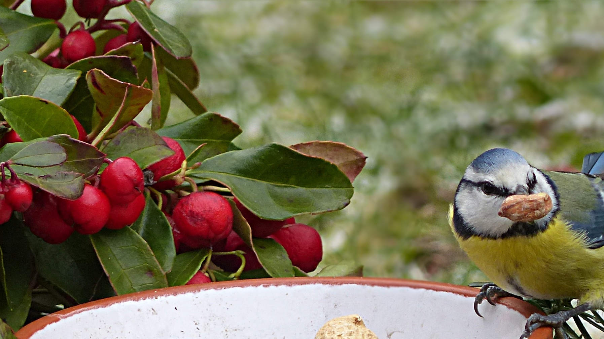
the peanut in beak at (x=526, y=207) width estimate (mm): 7
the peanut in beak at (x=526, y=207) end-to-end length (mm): 15
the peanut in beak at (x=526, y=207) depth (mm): 321
